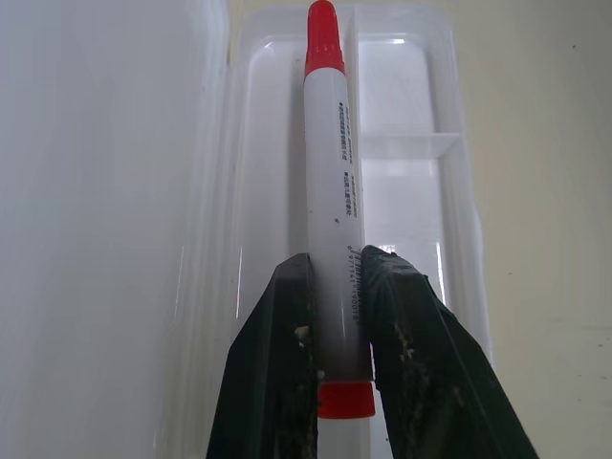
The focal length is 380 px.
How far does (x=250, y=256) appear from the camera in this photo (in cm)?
14.3

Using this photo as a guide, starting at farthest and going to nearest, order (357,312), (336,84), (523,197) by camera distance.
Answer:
(523,197) > (336,84) > (357,312)

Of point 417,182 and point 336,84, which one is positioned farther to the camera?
point 417,182

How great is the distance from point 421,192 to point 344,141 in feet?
0.169

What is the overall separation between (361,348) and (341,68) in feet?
0.286

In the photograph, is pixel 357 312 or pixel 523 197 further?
pixel 523 197

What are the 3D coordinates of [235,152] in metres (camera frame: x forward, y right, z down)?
(0.156, -0.029, -0.033)

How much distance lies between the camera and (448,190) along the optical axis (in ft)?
0.479

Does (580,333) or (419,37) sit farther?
(419,37)

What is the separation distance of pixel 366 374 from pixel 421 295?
0.083ft

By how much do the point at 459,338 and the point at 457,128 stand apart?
109 millimetres

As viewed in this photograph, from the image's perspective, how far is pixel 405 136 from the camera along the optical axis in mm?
149

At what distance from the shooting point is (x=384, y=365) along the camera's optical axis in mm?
76

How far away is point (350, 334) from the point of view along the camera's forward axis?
0.285 ft

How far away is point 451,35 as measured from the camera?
0.163 metres

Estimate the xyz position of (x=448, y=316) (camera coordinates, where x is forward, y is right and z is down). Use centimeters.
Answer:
(6.8, 2.6, 1.5)

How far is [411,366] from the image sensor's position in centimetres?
6.4

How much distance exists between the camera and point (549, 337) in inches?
5.15

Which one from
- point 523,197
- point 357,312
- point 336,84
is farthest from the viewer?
point 523,197

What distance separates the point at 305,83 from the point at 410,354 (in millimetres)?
92

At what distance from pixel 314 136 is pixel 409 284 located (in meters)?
0.056

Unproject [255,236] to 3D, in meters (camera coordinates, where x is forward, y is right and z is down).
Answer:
(0.146, -0.019, 0.002)

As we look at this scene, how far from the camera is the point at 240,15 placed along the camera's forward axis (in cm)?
17.3
